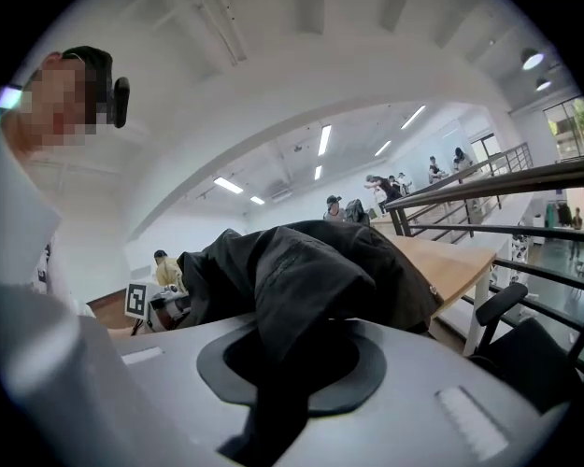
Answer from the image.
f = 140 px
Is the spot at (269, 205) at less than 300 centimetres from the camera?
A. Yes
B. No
B. No

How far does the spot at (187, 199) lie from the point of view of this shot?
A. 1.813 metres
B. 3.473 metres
B. 3.473 metres

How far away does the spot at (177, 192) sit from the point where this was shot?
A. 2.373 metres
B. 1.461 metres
B. 1.461 metres

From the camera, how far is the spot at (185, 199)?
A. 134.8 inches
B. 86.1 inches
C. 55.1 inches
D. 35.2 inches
A. 134.8 inches

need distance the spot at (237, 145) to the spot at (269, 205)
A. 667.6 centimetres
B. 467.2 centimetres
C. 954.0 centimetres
B. 467.2 centimetres

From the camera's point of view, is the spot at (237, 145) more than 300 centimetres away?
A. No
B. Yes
A. No

